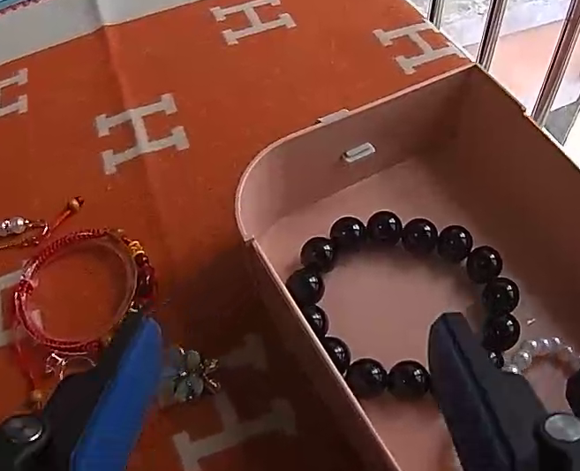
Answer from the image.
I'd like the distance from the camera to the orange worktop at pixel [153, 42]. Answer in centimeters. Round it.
32 centimeters

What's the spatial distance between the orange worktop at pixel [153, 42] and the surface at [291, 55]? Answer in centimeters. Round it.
9 centimeters

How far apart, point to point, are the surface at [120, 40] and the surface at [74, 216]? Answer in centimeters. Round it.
14 centimeters

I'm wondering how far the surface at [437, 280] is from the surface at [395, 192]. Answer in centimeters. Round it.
5 centimeters

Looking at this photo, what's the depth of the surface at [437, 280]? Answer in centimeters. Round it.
22 centimeters

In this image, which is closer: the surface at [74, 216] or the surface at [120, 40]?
the surface at [74, 216]

